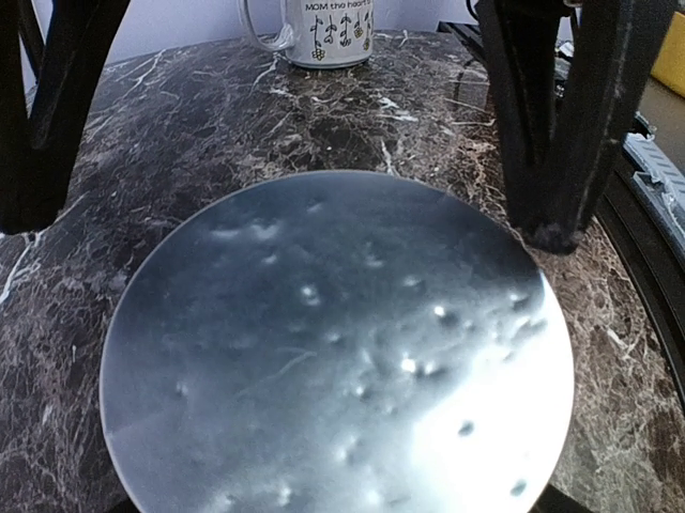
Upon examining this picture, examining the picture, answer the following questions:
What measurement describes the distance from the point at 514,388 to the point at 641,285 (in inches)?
5.90

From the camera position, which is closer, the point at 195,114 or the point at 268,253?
the point at 268,253

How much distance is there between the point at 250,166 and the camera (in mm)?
205

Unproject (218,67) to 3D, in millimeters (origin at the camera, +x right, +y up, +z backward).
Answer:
(-122, 201, -340)

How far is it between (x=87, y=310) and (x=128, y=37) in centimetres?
58.3

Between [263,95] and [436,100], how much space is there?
5.40 inches

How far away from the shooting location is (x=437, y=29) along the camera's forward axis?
477 millimetres

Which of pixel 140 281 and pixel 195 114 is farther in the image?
pixel 195 114

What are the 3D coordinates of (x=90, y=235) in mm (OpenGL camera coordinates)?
(-135, 12, -173)

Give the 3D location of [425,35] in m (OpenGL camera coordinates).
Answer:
(0.116, 0.284, -0.401)

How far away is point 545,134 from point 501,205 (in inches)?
4.76

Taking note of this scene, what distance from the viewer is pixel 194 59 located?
0.379 meters

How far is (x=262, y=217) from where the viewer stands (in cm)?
7.5

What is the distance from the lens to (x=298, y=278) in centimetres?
6.4

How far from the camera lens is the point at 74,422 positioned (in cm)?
10.5

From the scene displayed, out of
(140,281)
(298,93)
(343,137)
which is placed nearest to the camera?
(140,281)

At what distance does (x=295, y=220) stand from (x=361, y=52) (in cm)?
29.5

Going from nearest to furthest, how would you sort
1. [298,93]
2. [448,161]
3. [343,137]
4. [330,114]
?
[448,161]
[343,137]
[330,114]
[298,93]

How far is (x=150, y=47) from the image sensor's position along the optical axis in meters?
0.503

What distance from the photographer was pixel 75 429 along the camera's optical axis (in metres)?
0.103

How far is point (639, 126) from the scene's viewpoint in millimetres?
245

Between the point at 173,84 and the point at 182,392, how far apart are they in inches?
14.21

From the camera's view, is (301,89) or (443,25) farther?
(443,25)
